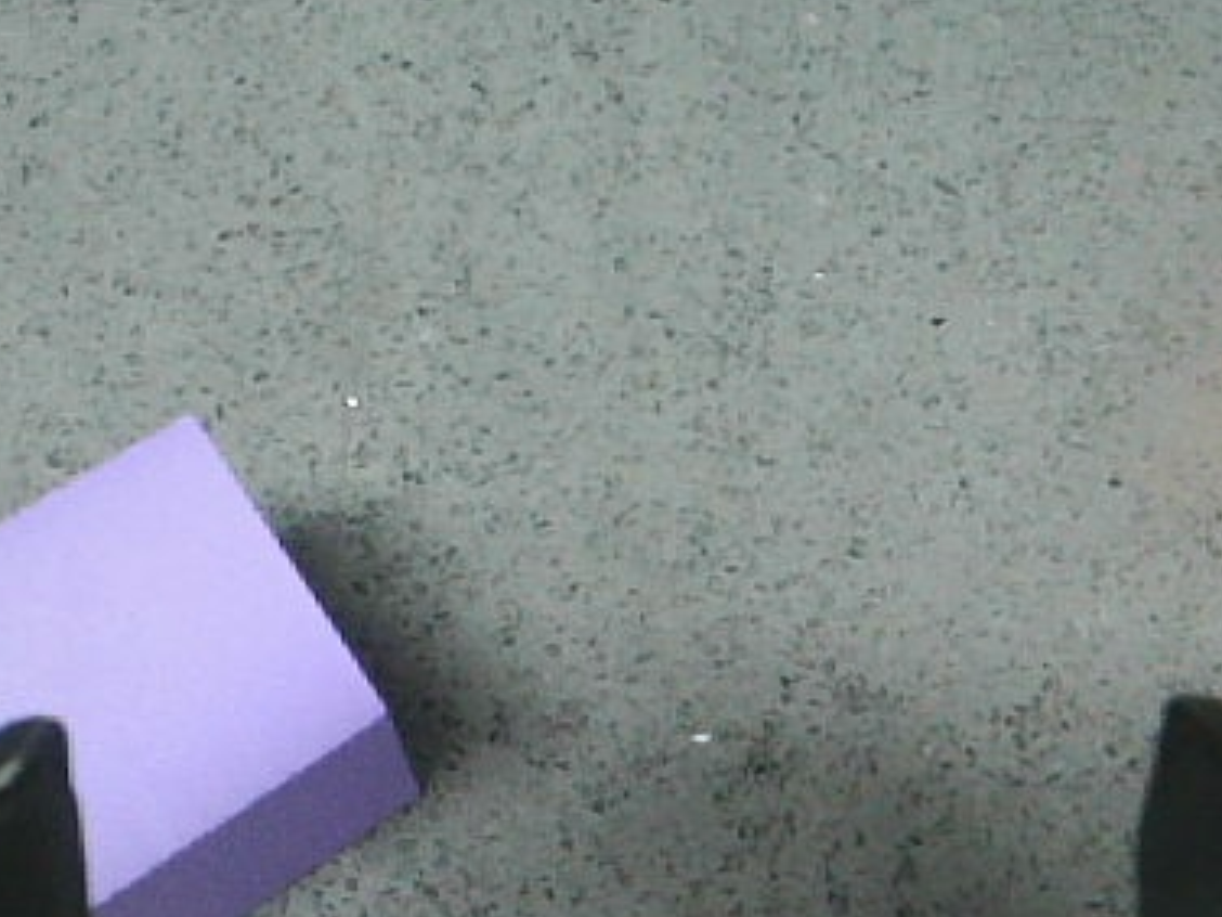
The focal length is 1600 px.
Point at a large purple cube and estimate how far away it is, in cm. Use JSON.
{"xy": [138, 609], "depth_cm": 24.3}
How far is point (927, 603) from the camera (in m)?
0.31
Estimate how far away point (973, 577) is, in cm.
31.1
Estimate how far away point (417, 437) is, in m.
0.32
